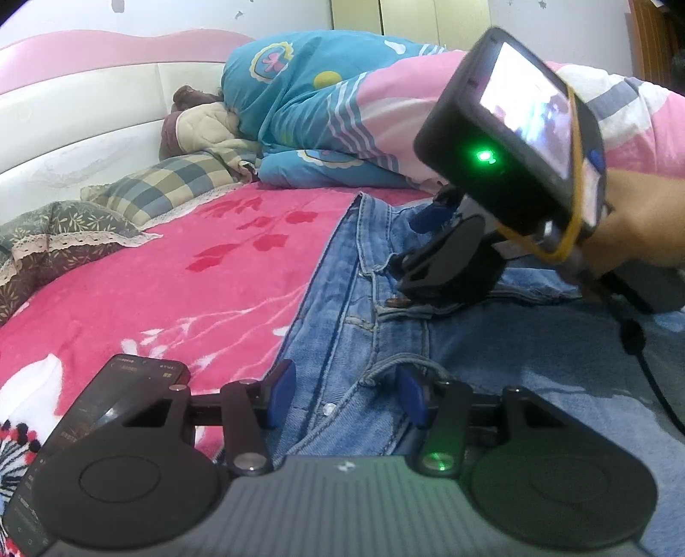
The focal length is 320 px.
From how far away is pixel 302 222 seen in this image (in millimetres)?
408

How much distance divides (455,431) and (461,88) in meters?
0.099

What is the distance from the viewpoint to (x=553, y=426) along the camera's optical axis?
6.9 centimetres

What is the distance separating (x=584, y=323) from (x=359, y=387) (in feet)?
0.449

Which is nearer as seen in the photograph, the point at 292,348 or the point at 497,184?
the point at 497,184

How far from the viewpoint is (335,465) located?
60mm

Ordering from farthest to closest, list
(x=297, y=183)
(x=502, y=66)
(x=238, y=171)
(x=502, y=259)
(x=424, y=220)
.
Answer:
(x=238, y=171) → (x=297, y=183) → (x=424, y=220) → (x=502, y=259) → (x=502, y=66)

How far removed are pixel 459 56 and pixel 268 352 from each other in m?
0.467

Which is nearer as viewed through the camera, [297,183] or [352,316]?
[352,316]

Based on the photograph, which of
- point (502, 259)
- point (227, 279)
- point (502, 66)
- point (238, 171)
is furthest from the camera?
point (238, 171)

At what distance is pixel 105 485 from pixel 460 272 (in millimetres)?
146

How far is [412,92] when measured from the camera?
368mm

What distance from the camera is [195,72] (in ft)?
2.483

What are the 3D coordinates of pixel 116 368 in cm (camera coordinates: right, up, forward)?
(-15.2, -5.0, 17.0)

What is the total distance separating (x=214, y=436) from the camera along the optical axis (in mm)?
130

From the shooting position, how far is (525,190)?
0.088 meters

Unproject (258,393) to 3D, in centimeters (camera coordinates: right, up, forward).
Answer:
(-2.8, -3.3, 10.0)

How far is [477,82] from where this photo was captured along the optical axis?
0.082 m

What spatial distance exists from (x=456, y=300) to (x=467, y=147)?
8.0 centimetres

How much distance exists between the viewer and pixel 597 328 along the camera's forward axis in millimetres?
143

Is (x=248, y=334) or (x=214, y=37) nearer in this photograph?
(x=248, y=334)

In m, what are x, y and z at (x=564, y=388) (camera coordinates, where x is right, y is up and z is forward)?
(0.102, -0.044, 0.119)

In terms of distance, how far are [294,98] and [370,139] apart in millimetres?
257
